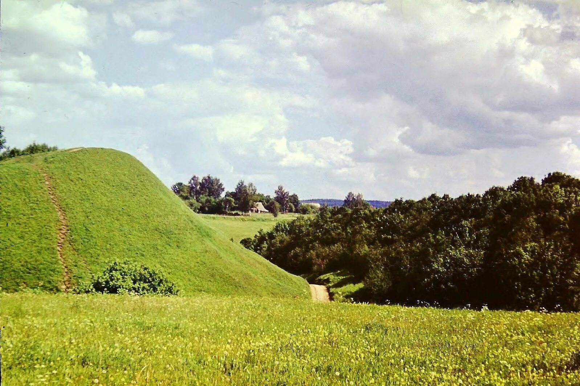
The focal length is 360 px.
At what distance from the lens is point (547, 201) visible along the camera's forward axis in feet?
110

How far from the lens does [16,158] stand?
40656mm

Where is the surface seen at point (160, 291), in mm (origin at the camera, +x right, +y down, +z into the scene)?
(-10282, 7765, 28656)

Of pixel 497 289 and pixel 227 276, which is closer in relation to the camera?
pixel 497 289

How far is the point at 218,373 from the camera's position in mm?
8406

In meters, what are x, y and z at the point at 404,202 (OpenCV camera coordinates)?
(19.47, 1.66, 61.28)

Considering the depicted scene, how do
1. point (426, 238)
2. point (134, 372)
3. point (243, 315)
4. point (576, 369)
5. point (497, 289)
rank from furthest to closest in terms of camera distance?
point (426, 238)
point (497, 289)
point (243, 315)
point (576, 369)
point (134, 372)

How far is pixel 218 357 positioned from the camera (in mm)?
9484

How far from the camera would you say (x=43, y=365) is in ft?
25.7

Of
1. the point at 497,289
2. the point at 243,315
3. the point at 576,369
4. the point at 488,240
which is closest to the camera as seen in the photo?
the point at 576,369

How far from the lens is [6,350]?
28.0ft

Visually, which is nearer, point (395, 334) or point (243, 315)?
point (395, 334)

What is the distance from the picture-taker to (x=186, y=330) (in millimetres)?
12969

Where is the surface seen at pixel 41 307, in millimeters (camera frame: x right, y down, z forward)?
(-10336, 4765, 15023)

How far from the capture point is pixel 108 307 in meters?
17.0

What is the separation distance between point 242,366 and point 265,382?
3.76 feet

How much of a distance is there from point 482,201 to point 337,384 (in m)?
40.7

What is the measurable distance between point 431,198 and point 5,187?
54.9 meters

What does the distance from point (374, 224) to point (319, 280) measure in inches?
543

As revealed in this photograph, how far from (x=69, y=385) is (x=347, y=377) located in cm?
596

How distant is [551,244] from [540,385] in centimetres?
2555

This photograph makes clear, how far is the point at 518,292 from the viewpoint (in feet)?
90.4
